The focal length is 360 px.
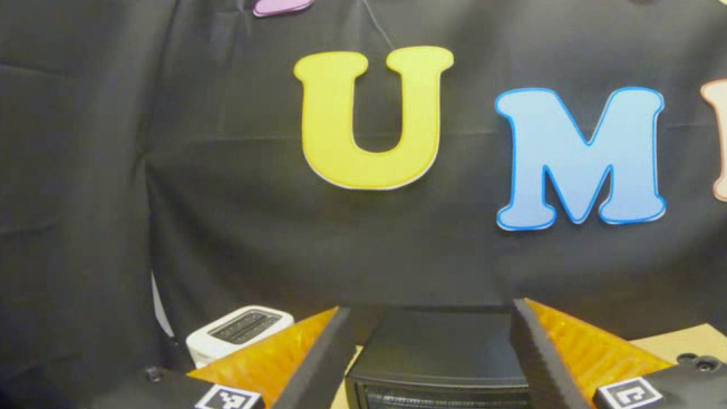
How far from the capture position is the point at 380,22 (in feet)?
2.337

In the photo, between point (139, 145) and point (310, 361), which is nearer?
point (310, 361)

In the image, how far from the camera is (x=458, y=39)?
0.659 meters

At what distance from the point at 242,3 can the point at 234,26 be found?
86 mm

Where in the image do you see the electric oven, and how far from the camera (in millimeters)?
(438, 380), 418 millimeters

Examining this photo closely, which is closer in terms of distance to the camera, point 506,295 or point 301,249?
point 506,295

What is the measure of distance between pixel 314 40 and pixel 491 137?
490 millimetres

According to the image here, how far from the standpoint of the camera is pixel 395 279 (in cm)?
75.1

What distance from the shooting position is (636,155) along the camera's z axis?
1.806 feet

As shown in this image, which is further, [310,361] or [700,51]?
[700,51]

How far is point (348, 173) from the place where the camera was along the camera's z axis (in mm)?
744

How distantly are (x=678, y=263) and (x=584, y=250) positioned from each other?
0.245 meters

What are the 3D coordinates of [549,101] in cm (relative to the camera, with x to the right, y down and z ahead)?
(36.5, -22.3, 60.7)

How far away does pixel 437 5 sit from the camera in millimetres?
665

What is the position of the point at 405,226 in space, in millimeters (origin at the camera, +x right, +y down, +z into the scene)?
(84, 53, 722)

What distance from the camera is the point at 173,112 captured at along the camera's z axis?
2.976 ft

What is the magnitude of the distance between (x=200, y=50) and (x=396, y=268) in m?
0.863

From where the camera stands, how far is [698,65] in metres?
0.469
